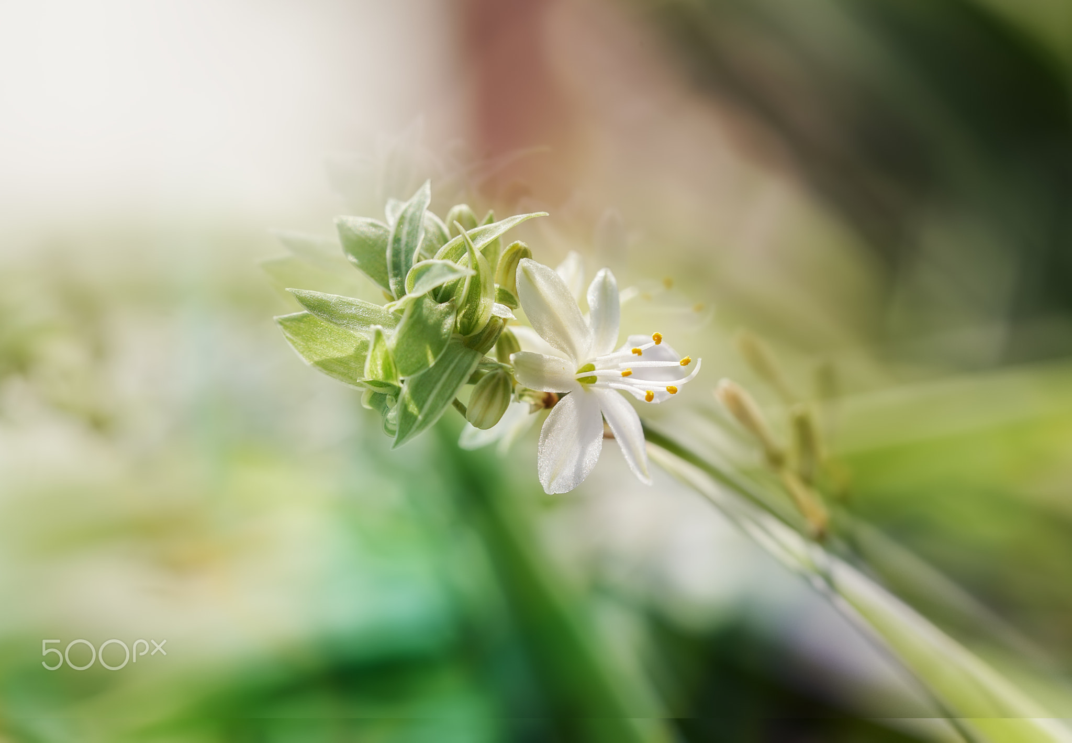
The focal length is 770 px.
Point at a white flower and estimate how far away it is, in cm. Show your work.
Position in the image: (589, 374)
Edges: (554, 272), (644, 481)
Size in the image = √((644 − 554)² + (481 − 272)²) = 228 px
Physical size ≈ 2.0 cm
Distance = focal length × physical size / size in the image = 770 × 2.0 / 228 = 6.8 cm
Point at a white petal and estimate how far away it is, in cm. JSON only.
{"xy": [553, 310], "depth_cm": 6.4}
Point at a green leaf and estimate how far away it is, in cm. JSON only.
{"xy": [406, 239], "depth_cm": 6.2}
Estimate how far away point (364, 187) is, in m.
0.08
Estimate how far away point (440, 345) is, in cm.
6.1
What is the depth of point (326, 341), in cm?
6.3
